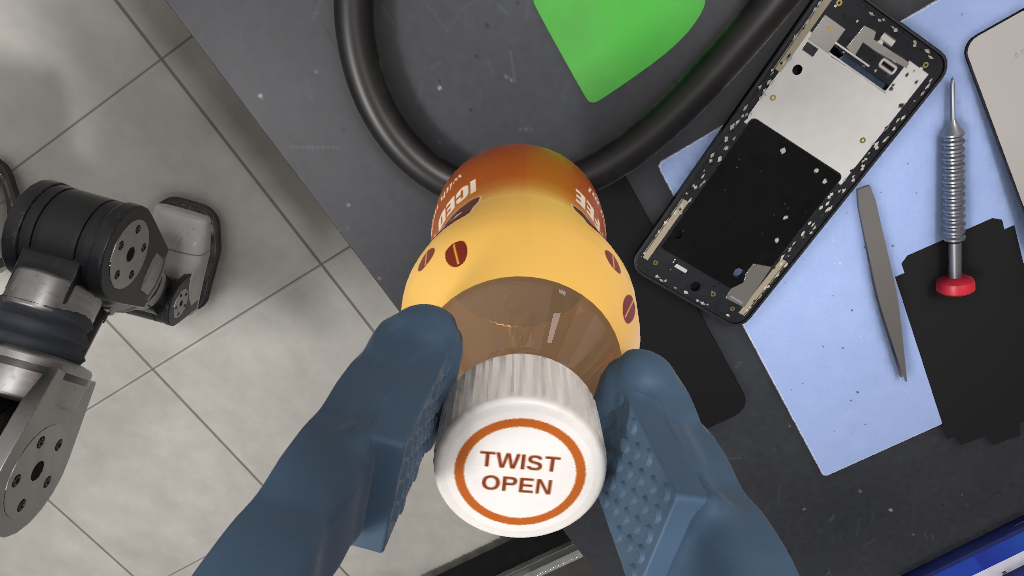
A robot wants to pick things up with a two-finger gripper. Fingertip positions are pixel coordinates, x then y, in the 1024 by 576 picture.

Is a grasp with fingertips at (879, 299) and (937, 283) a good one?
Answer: No

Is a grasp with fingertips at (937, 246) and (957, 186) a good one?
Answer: No

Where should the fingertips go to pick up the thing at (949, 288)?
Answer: [[915, 194], [982, 182]]

